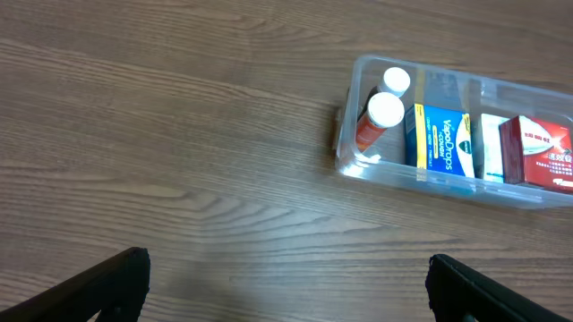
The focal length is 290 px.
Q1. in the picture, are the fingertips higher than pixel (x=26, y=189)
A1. Nope.

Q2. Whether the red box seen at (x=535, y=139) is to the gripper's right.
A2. Yep.

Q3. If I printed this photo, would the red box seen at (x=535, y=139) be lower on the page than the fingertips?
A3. Nope.

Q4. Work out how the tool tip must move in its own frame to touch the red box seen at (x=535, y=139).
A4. Right: 30.3 cm, down: 5.8 cm and forward: 25.9 cm.

